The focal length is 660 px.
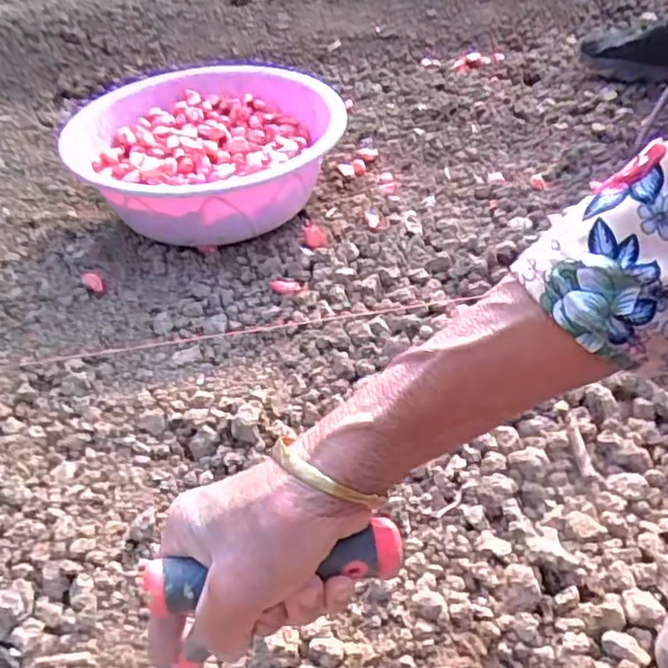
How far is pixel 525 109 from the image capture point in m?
1.172

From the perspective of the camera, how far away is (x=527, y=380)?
0.908 ft

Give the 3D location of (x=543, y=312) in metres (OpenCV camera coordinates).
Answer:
(0.086, -0.009, 0.268)

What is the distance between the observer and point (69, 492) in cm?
59.1

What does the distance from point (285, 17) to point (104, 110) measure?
0.656 metres

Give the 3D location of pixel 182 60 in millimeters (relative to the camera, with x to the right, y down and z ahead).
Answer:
(-320, -579, 1386)

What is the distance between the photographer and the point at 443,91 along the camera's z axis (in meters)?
1.239

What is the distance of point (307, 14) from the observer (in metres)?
1.460

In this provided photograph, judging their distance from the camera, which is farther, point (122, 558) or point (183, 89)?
point (183, 89)

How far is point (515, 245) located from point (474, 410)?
597 millimetres

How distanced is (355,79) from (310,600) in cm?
121.5

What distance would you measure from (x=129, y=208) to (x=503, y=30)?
1.024 meters

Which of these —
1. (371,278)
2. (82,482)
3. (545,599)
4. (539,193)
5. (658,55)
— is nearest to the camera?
(545,599)

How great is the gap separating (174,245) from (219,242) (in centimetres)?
6.1

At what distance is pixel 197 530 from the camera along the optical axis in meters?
0.288

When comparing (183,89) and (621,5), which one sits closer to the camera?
(183,89)

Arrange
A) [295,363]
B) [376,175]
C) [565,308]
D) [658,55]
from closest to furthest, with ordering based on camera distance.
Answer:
[565,308] → [295,363] → [376,175] → [658,55]

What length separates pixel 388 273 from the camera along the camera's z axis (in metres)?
0.807

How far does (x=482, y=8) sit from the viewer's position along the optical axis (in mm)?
1485

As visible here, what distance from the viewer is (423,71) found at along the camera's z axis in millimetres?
1340

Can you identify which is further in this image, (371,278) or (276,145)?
(276,145)

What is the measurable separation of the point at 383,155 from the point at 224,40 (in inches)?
23.00

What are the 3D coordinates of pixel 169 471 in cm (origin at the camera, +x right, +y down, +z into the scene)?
(-15.2, 12.8, 60.9)
